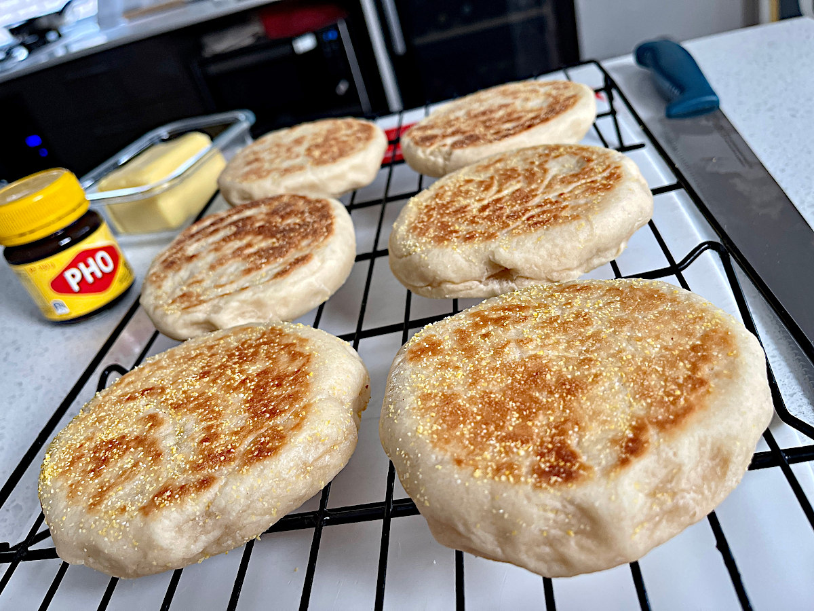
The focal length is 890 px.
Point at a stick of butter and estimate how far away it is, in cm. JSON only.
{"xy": [171, 197], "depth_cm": 64.5}
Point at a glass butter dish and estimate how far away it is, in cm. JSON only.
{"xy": [167, 172], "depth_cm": 65.2}
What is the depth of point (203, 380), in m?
0.461
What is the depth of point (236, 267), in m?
0.540
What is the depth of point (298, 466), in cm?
41.6
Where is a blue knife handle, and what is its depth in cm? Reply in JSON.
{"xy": [677, 78], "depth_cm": 60.8}
